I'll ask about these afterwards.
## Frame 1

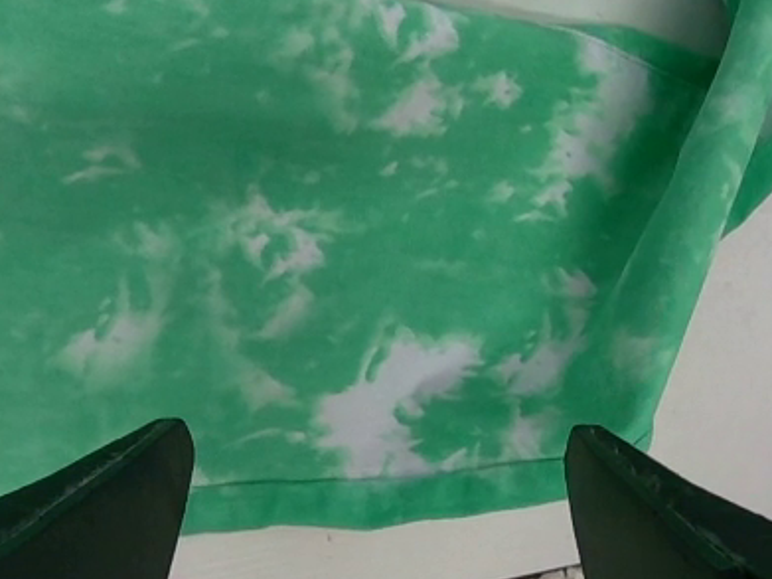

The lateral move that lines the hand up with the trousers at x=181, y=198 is 7cm to the left.
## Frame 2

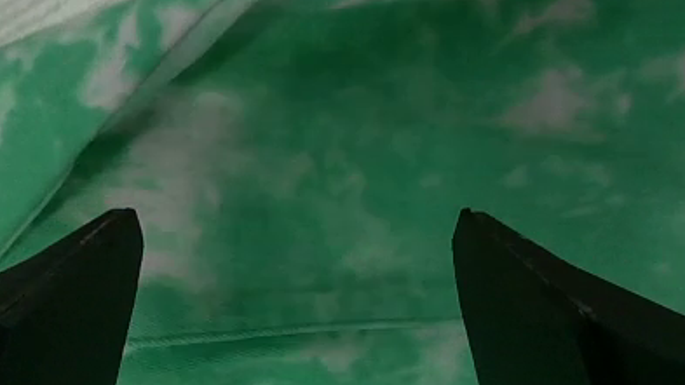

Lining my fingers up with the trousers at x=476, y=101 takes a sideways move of 5cm to the right.
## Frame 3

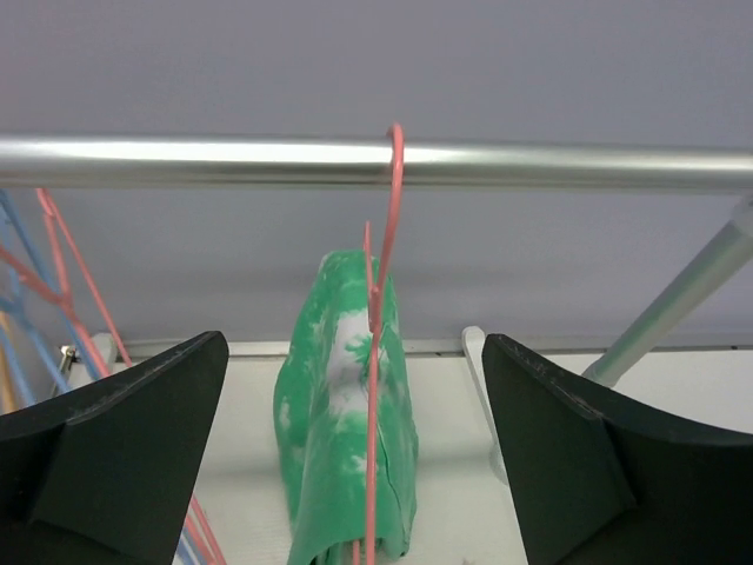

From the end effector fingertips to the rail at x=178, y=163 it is 10cm.
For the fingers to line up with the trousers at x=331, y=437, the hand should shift 2cm to the left.
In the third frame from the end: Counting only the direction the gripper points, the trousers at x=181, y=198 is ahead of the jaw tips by 12cm.
